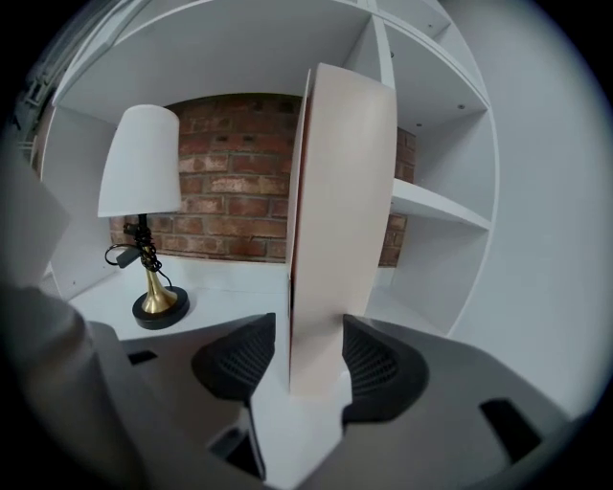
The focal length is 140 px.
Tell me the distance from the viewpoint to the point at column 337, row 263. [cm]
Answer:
Roughly 8.4 cm.
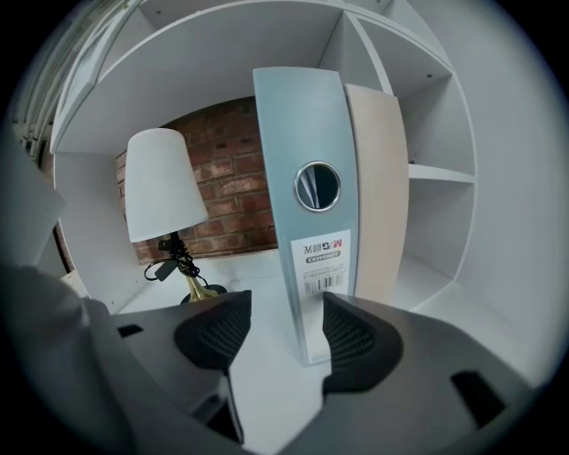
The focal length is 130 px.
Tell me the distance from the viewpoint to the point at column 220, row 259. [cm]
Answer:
Roughly 36.4 cm.
